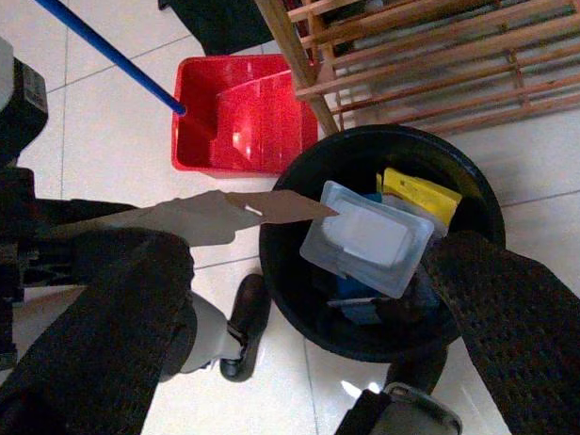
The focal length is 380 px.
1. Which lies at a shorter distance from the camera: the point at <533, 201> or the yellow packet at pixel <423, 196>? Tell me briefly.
Pretty sure it's the yellow packet at pixel <423, 196>.
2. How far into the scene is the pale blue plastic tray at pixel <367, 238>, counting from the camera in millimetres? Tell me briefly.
Maybe 512 millimeters.
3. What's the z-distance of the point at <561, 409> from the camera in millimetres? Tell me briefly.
63 millimeters, roughly.
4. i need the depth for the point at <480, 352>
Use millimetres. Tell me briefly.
Looks like 79 millimeters.
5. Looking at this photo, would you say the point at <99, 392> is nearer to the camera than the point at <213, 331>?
Yep
